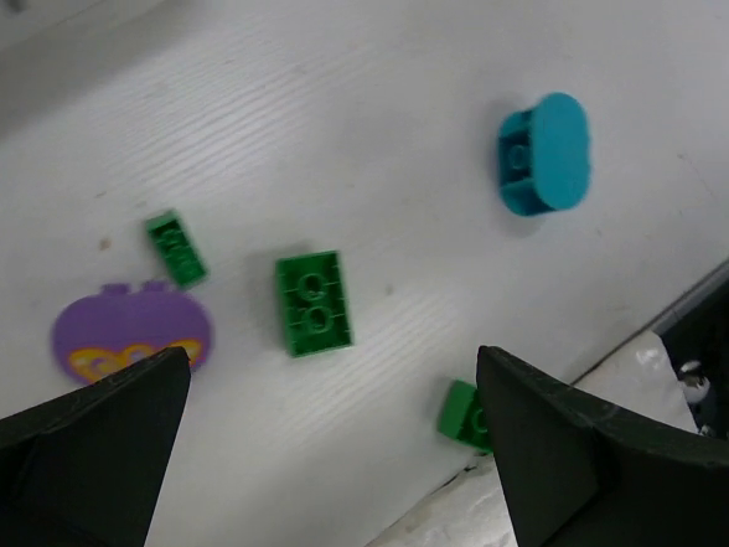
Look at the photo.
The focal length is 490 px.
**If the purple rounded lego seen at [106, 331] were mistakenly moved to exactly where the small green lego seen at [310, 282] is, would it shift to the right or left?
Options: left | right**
right

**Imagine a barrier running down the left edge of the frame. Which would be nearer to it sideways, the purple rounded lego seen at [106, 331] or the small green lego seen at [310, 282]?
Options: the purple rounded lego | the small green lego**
the purple rounded lego

